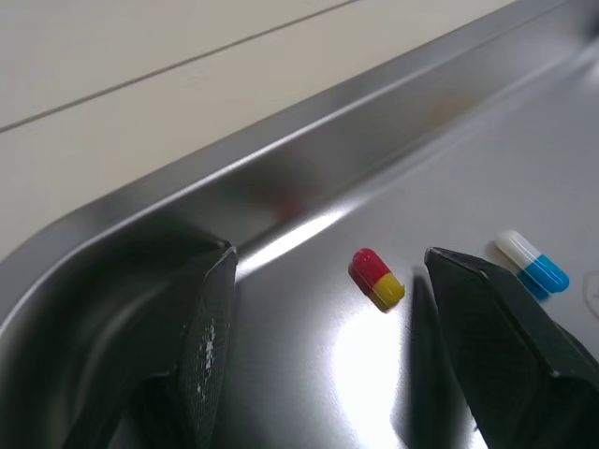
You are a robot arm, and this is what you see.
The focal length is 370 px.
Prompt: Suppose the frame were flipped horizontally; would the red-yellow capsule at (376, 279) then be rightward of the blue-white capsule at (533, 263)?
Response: yes

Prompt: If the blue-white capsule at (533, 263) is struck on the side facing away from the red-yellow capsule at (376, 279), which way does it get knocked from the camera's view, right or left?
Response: left

